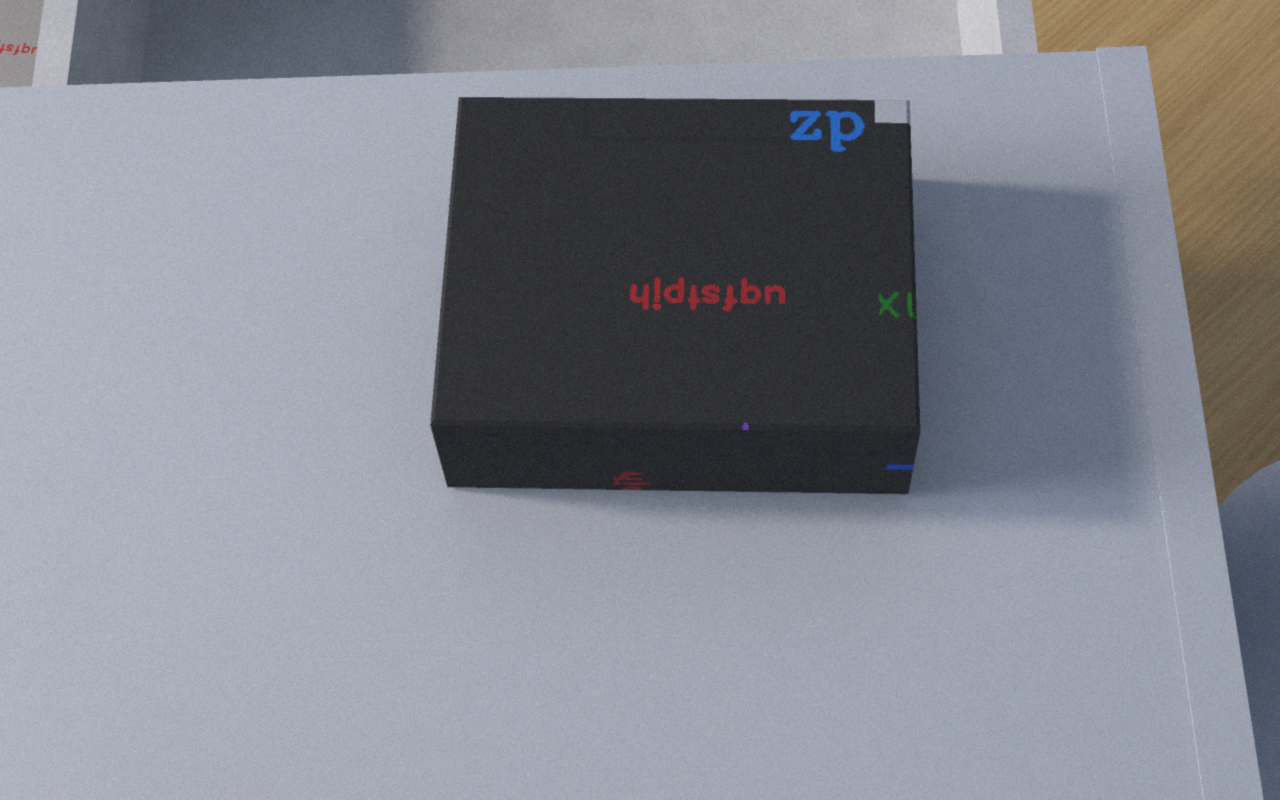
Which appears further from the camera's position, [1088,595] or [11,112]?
[11,112]

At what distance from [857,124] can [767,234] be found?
0.099 feet

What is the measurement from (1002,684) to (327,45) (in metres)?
0.266

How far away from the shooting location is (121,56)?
52.6cm

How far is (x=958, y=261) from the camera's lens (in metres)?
0.420

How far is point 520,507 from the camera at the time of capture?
39.9cm

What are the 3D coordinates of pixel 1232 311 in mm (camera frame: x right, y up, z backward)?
(226, 34, -798)

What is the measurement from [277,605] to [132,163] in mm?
107

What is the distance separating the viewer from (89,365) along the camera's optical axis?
0.416 meters

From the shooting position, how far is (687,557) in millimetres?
393

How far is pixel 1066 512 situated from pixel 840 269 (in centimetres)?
6.3

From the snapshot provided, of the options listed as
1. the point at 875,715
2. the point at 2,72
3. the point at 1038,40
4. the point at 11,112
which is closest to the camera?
the point at 875,715

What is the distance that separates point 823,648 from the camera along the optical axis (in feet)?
1.260

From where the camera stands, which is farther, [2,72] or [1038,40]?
[1038,40]

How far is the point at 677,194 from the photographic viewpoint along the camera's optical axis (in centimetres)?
39.6

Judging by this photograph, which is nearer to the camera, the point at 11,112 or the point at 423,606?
the point at 423,606

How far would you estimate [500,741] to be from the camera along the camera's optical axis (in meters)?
0.378

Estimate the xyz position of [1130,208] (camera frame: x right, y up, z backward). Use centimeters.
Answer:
(9.9, 3.9, -42.4)

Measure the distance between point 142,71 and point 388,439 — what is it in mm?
186

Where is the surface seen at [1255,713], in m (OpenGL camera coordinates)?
(0.142, -0.072, -0.481)

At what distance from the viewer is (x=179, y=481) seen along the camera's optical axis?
0.404 meters

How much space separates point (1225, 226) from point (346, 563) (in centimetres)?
51.6

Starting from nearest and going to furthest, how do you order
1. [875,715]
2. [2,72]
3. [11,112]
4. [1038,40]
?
[875,715] < [11,112] < [2,72] < [1038,40]
